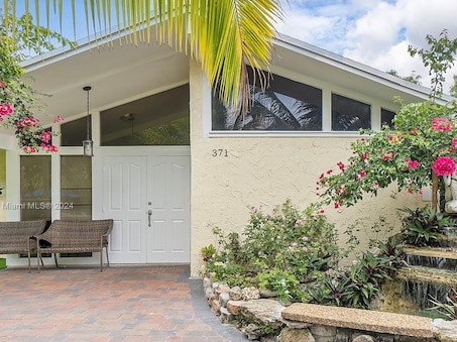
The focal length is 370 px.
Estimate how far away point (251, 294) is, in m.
3.957
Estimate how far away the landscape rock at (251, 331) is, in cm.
350.8
